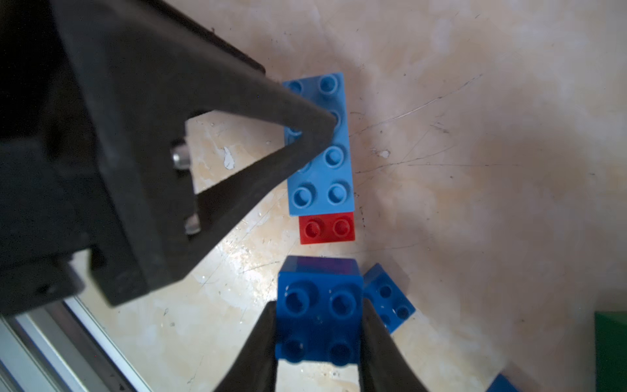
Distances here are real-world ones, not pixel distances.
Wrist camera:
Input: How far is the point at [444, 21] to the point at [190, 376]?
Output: 0.314 m
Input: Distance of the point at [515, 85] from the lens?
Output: 0.160 m
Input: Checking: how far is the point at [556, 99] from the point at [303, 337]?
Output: 0.226 m
